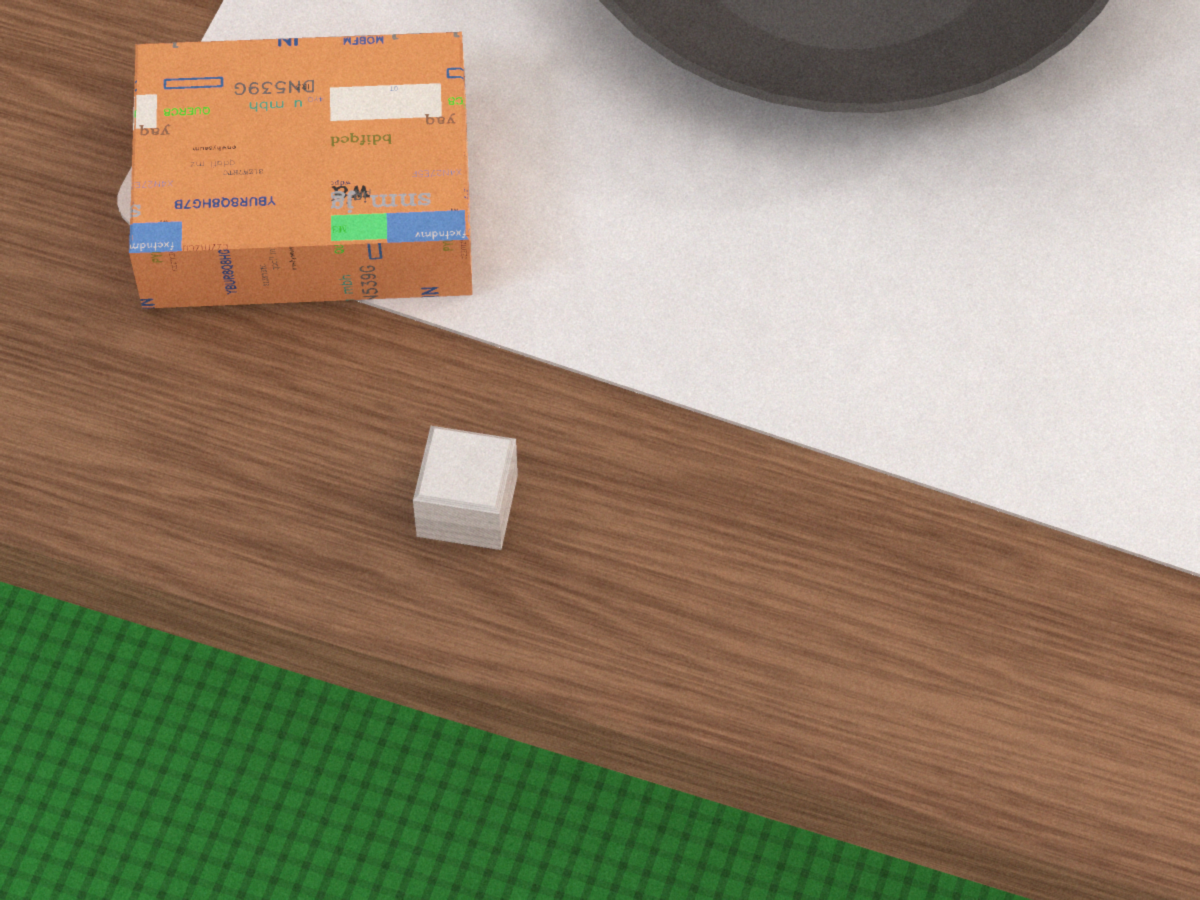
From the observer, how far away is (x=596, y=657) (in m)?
0.750

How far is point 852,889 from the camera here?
159.8 centimetres

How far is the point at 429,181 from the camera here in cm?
78.3

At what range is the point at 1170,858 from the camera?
2.376 ft

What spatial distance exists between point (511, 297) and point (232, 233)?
0.075 meters

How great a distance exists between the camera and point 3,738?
163.9 cm

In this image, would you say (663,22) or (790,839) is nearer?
(663,22)

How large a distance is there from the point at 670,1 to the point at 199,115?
13.3cm

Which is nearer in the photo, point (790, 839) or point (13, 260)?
point (13, 260)

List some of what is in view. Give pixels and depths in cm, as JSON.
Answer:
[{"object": "block", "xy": [465, 487], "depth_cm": 74.8}]

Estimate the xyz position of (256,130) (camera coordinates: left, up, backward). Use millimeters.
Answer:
(89, 82, -791)

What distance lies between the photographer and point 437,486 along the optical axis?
2.456ft

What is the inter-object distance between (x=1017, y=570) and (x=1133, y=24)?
17.4 centimetres

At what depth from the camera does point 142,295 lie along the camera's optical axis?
2.595 feet

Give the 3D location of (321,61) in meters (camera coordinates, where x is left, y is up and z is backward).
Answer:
(0.073, 0.102, -0.802)

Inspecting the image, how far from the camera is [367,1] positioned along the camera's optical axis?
0.847 metres

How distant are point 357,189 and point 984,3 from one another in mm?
185

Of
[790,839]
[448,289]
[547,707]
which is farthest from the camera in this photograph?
[790,839]
